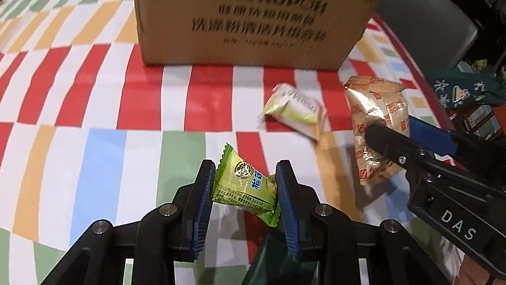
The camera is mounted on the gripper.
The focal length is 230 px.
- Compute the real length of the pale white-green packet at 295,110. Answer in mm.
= 55
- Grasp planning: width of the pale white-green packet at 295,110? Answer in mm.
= 32
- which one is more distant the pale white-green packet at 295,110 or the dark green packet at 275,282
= pale white-green packet
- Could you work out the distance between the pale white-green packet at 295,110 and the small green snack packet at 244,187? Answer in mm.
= 104
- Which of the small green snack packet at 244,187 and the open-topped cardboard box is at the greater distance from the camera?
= open-topped cardboard box
